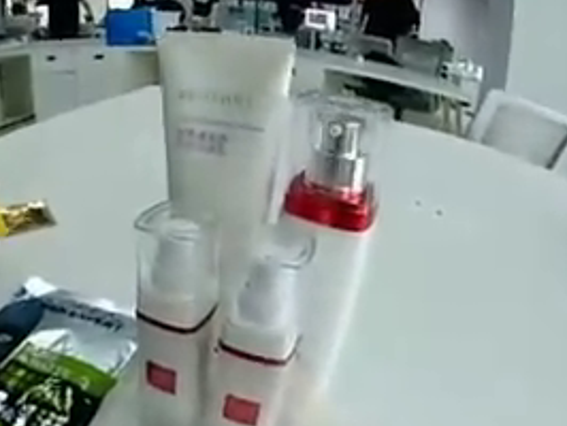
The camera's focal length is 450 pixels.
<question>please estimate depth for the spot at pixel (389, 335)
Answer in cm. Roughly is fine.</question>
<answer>32</answer>
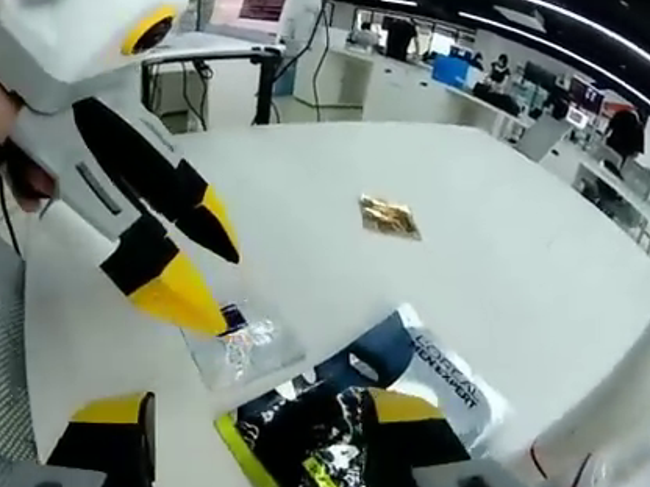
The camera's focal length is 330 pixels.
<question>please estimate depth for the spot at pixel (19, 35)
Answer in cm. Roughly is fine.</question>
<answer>6</answer>
